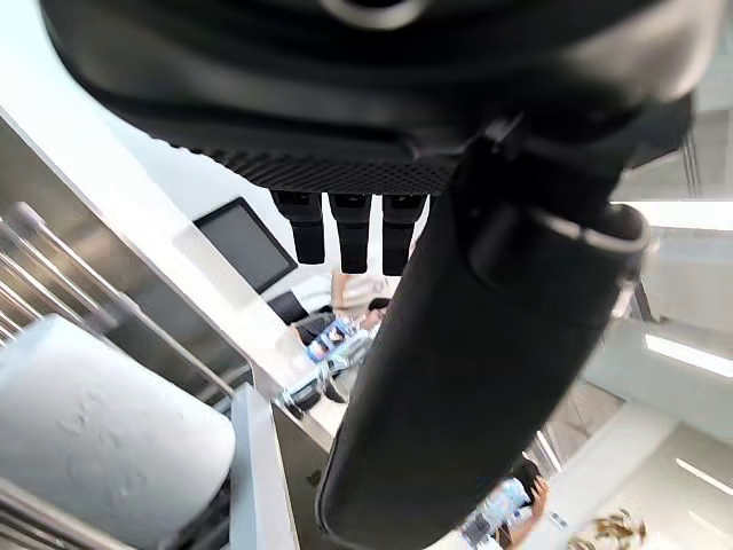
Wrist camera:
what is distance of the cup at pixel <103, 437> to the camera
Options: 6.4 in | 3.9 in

6.4 in

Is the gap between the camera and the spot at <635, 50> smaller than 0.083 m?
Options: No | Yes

Yes

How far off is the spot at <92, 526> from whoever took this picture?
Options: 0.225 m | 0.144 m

0.144 m

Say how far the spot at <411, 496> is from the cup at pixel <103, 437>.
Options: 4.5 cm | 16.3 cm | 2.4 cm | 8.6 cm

16.3 cm

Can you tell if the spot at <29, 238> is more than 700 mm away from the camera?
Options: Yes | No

No

